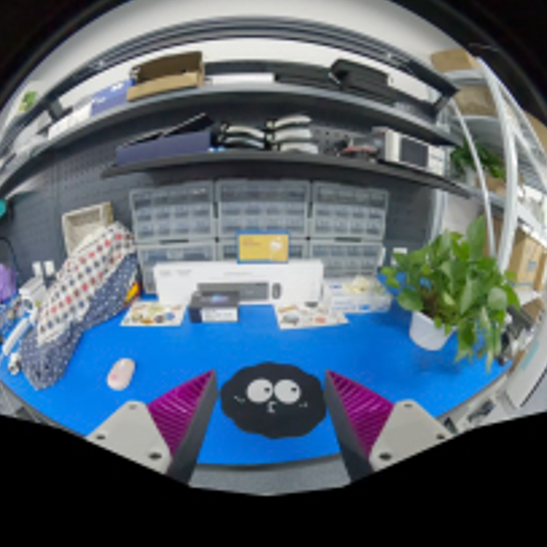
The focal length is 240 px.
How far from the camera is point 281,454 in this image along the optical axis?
31.1cm

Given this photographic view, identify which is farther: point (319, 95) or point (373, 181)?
point (373, 181)

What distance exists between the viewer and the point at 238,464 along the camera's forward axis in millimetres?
290

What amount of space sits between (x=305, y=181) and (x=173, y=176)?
1.605 ft

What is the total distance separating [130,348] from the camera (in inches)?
20.70

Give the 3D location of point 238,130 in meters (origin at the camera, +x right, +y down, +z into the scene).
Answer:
(-0.094, -0.399, 0.564)

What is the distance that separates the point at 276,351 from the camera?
1.847ft

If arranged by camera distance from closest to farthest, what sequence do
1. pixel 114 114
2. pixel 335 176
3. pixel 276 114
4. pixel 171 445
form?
pixel 171 445, pixel 114 114, pixel 276 114, pixel 335 176

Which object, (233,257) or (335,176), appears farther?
(335,176)

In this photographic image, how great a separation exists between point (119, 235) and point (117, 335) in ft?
1.177

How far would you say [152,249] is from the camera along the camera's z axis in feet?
2.359

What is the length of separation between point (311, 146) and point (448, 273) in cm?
47.5

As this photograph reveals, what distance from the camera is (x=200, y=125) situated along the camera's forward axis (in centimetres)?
57.5

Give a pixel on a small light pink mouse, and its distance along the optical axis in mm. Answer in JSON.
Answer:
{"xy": [122, 373], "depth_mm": 413}

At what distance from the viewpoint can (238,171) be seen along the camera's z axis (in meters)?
0.797

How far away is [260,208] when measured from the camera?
27.95 inches

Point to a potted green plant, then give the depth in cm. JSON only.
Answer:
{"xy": [456, 284], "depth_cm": 41.9}

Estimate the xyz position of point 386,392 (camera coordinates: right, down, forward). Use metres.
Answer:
(0.253, 0.259, 0.429)

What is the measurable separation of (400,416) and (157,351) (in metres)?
0.591
